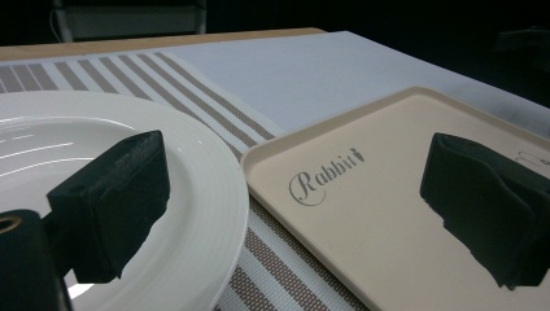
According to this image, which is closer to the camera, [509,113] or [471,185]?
[471,185]

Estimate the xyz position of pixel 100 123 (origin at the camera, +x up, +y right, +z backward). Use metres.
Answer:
(0.022, -0.121, -0.196)

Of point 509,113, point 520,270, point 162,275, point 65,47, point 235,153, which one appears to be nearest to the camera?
point 520,270

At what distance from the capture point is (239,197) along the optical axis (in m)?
0.156

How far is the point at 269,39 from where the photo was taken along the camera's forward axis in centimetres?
53.8

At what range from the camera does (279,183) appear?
0.217 m

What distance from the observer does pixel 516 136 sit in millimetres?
366

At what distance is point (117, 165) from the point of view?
0.064 metres

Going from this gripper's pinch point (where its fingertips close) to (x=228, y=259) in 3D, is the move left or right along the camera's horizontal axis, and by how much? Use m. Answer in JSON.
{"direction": "left", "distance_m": 0.031}

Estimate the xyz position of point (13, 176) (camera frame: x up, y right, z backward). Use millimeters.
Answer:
(-13, -152, -163)

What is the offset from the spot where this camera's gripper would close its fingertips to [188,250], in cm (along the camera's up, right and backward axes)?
(-3.9, -5.1, -2.0)

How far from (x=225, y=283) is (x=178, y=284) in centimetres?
2.0

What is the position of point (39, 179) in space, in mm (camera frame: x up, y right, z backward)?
(-15, -141, -167)

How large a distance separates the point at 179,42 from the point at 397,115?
0.342m

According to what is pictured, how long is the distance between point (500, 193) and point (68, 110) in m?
0.240

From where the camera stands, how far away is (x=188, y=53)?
1.311 ft

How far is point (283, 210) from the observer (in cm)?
19.7

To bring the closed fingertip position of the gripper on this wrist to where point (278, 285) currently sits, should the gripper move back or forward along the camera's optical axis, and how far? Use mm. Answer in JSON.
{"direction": "forward", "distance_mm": 47}

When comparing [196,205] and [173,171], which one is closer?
[196,205]

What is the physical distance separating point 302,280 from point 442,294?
85 millimetres

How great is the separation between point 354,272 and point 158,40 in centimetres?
42.5

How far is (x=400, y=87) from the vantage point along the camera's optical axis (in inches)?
17.98

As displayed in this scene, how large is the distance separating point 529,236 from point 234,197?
12.4cm

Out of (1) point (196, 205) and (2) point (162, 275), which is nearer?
(2) point (162, 275)

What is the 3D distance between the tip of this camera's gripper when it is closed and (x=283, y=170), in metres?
0.117

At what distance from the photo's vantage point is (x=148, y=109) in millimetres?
210

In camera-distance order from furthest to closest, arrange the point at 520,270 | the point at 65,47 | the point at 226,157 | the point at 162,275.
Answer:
the point at 65,47, the point at 226,157, the point at 162,275, the point at 520,270
